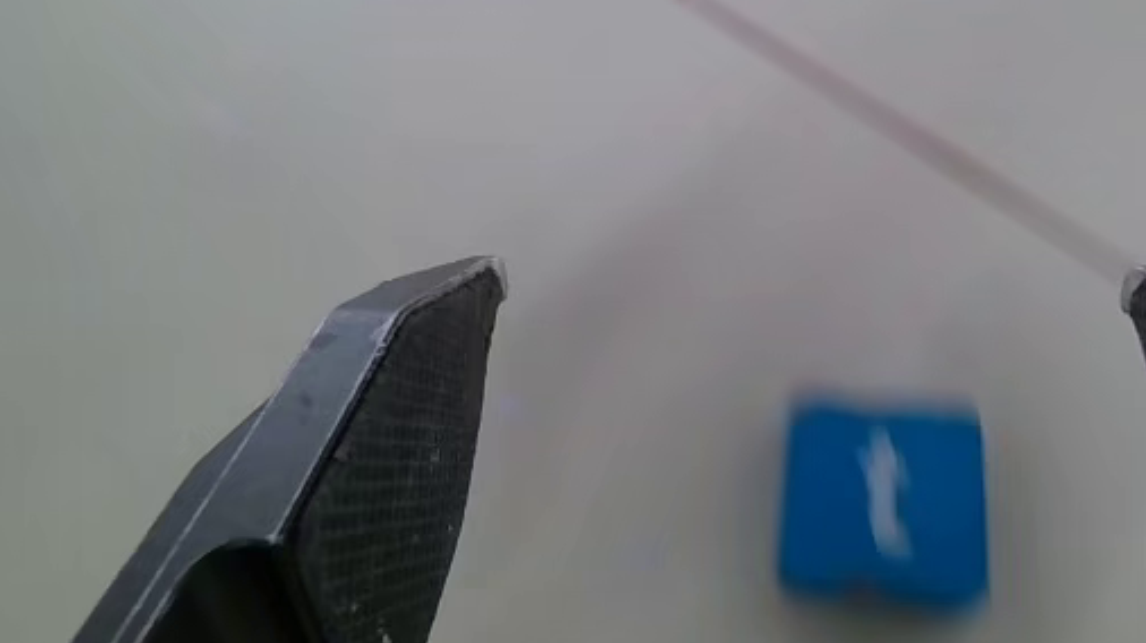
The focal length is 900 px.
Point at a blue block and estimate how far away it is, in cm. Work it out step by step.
Pixel: (886, 517)
Edge pixels: (784, 501), (983, 509)
Apparent span = sqrt((983 - 784)^2 + (509 - 501)^2) = 199 px
True span: about 2.5 cm
Distance from the camera = focal length * true span / apparent span = 900 * 2.5 / 199 = 11.3 cm
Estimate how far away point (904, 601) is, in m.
0.12
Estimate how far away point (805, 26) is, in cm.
19.5
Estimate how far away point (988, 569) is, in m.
0.12
